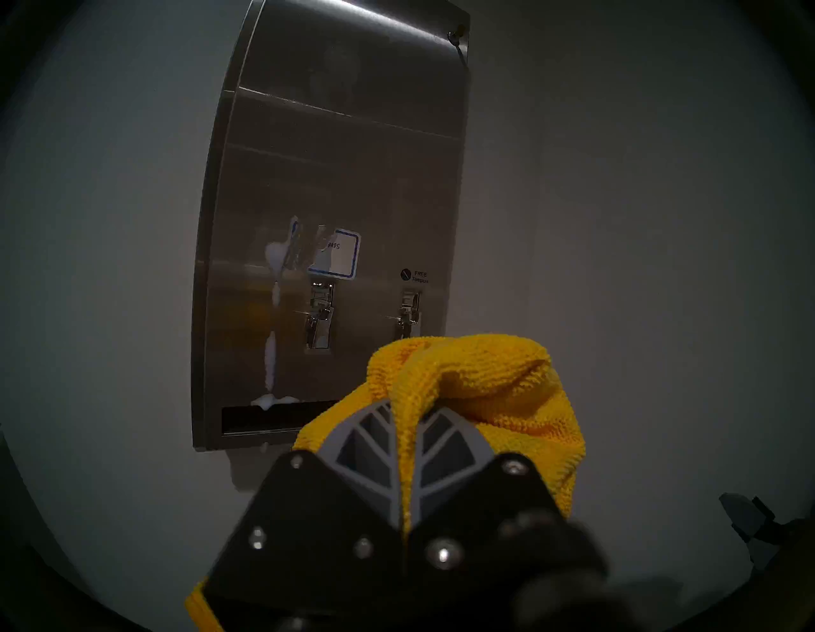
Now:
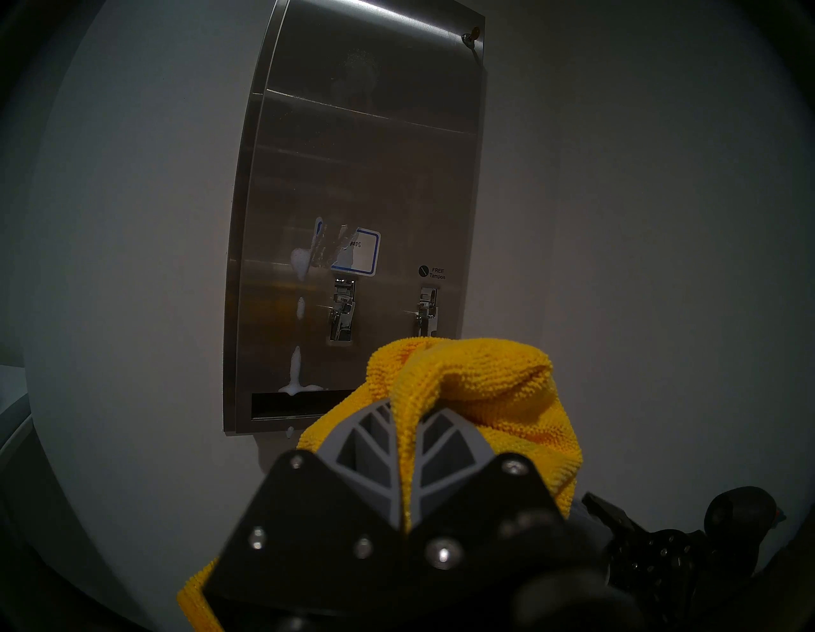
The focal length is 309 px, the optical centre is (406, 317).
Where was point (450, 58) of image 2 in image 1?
[434, 58]
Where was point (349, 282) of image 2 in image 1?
[327, 286]
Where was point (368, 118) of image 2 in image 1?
[347, 115]
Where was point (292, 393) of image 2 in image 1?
[265, 406]
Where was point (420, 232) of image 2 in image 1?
[401, 234]
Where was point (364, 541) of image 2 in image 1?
on the gripper
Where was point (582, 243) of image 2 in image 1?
[565, 247]
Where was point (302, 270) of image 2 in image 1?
[276, 272]
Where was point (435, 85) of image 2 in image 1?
[416, 84]
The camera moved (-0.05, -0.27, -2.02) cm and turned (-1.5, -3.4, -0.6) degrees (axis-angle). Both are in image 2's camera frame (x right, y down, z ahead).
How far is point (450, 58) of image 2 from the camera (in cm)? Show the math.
Match in image 1: (434, 58)
Lens distortion: too large to triangulate
Depth ≈ 41.7 cm
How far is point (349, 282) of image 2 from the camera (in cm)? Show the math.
Match in image 1: (327, 286)
Lens distortion: small
Corrected for the turn = (327, 286) rotated by (1.5, 3.4, 0.6) degrees = (346, 278)
Shift in y = 278 - 282 = -4 px, too small to triangulate
Depth ≈ 40.0 cm
